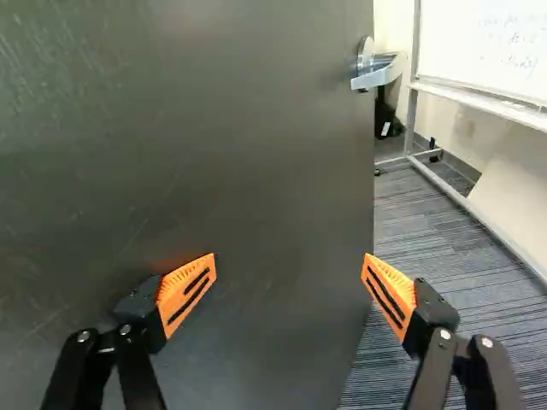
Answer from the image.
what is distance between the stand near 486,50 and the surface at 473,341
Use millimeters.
1293

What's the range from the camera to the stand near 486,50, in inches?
32.1

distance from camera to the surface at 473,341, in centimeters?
10.0

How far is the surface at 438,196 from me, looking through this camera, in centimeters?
141.6

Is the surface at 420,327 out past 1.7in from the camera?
Yes

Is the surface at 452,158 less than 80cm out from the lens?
No

